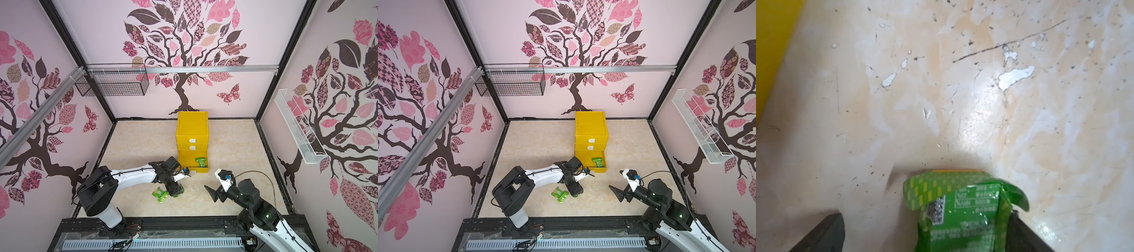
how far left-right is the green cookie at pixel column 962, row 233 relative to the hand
Right by 2.0 cm.
